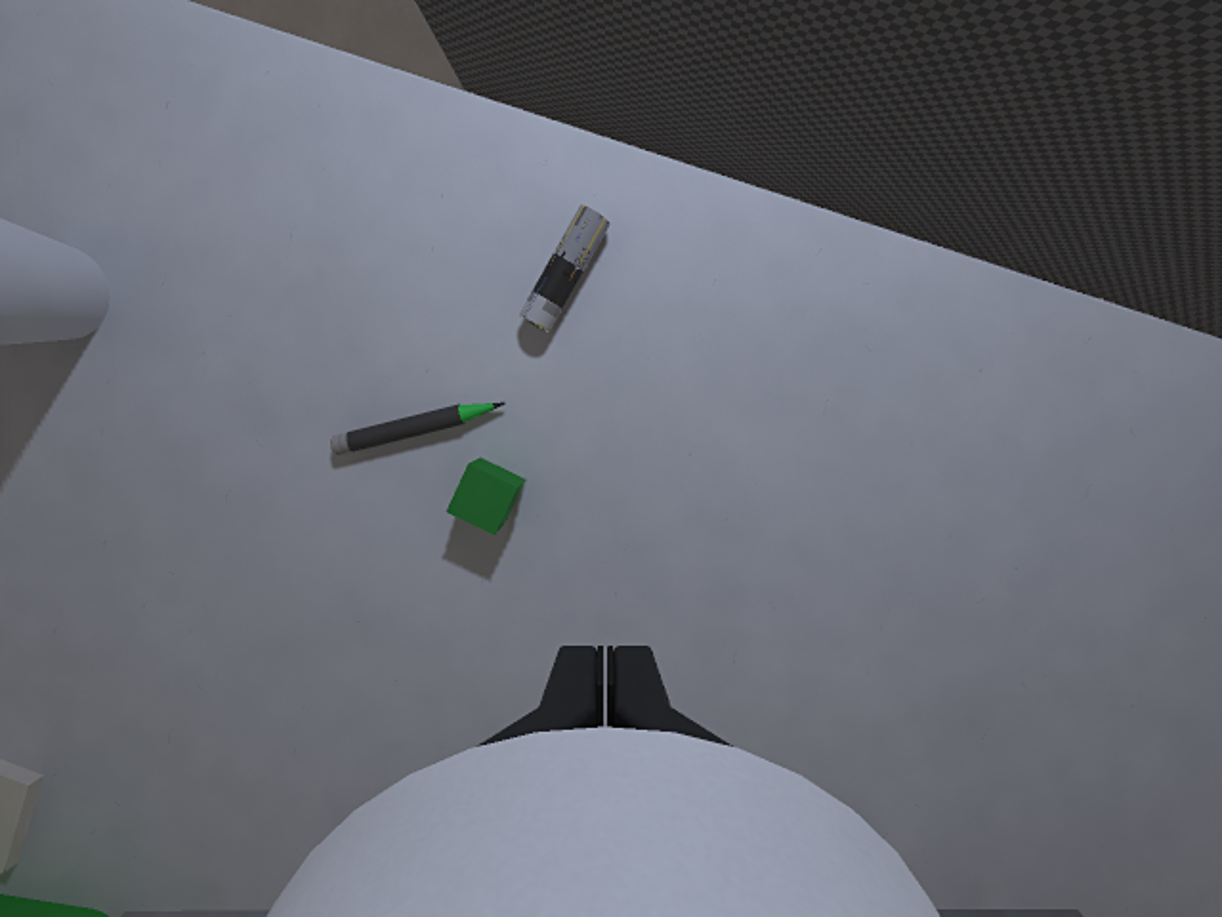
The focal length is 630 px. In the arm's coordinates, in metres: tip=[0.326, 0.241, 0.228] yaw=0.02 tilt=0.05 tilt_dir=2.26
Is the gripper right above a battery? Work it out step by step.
Battery: at (564, 268)
Where the gripper would land: (618, 495)
Error right in the picture ≈ -0.029 m
Error up in the picture ≈ 0.122 m
Picture right, in the arm's axes = (cos(yaw), sin(yaw)) = (cos(0.02), sin(0.02)) = (1.000, 0.020)
Picture up, in the arm's axes = (-sin(yaw), cos(yaw)) = (-0.020, 1.000)
Move = error right × picture right + error up × picture up = -0.029 × (1.000, 0.020) + 0.122 × (-0.020, 1.000) = (-0.031, 0.121) m
Goal = tip + move = (0.326, 0.241) + (-0.031, 0.121) = (0.295, 0.362) m
Length of the move = √((-0.031)² + 0.121²) = 0.125 m
Lined up (within 0.02 m)? 0.125 ≥ 0.02, so no
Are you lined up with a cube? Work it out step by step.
Cube: at (485, 495)
Where the gripper would land: (618, 495)
Error right in the picture ≈ -0.069 m
Error up in the picture ≈ 0.004 m
Picture right, in the arm's axes = (cos(yaw), sin(yaw)) = (cos(0.02), sin(0.02)) = (1.000, 0.020)
Picture up, in the arm's axes = (-sin(yaw), cos(yaw)) = (-0.020, 1.000)
Move = error right × picture right + error up × picture up = -0.069 × (1.000, 0.020) + 0.004 × (-0.020, 1.000) = (-0.069, 0.003) m
Goal = tip + move = (0.326, 0.241) + (-0.069, 0.003) = (0.257, 0.244) m
Length of the move = √((-0.069)² + 0.003²) = 0.069 m
Lined up (within 0.02 m)? 0.069 ≥ 0.02, so no
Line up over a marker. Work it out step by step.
Marker: at (407, 426)
Where the gripper would land: (618, 495)
Error right in the picture ≈ -0.115 m
Error up in the picture ≈ 0.038 m
Picture right, in the arm's axes = (cos(yaw), sin(yaw)) = (cos(0.02), sin(0.02)) = (1.000, 0.020)
Picture up, in the arm's axes = (-sin(yaw), cos(yaw)) = (-0.020, 1.000)
Move = error right × picture right + error up × picture up = -0.115 × (1.000, 0.020) + 0.038 × (-0.020, 1.000) = (-0.116, 0.036) m
Goal = tip + move = (0.326, 0.241) + (-0.116, 0.036) = (0.210, 0.277) m
Length of the move = √((-0.116)² + 0.036²) = 0.121 m
Already lined up (within 0.02 m)? 0.121 ≥ 0.02, so no
